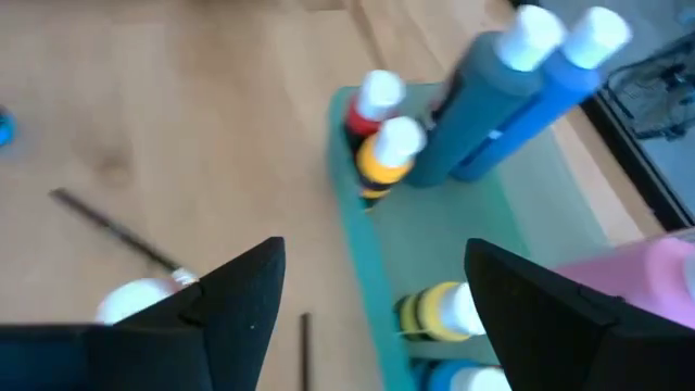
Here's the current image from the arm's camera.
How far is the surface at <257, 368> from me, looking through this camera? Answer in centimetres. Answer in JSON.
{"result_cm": 8.4}

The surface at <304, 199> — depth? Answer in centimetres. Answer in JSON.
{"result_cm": 29.2}

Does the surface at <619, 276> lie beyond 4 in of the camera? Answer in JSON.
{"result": true}

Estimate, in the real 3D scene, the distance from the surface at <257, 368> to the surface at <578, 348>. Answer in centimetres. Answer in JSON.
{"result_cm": 6.7}

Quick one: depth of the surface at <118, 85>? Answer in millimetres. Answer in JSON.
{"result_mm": 294}

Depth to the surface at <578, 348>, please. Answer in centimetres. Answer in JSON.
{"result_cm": 6.2}

